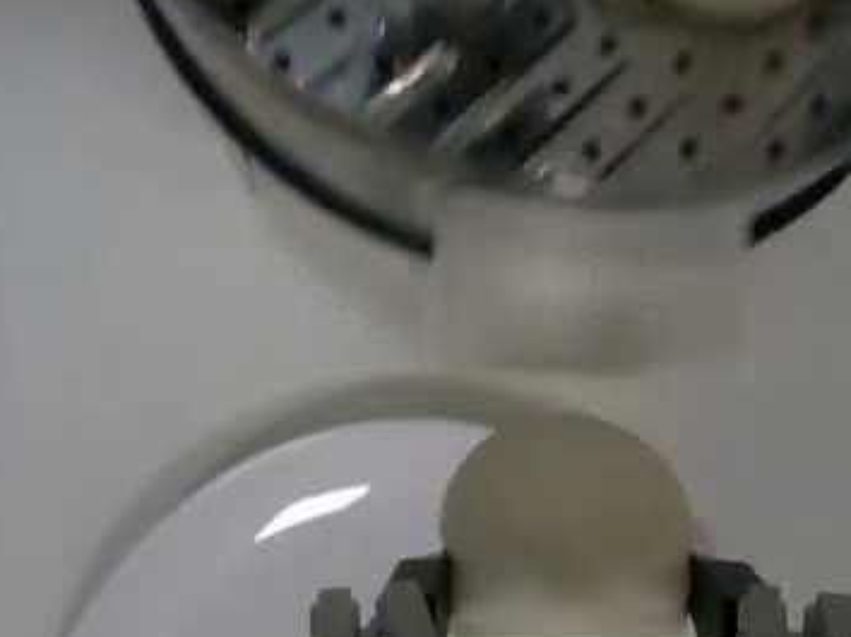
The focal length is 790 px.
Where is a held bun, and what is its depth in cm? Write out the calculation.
Location: (566, 513)
Edge pixels: (441, 530), (695, 530)
Apparent span = 695 - 441 = 254 px
Physical span ≈ 7.2 cm
Depth = focal length × physical span / apparent span = 790 × 7.2 / 254 = 22.4 cm
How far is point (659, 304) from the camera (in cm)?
41.5
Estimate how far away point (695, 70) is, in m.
0.275
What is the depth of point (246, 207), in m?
0.391
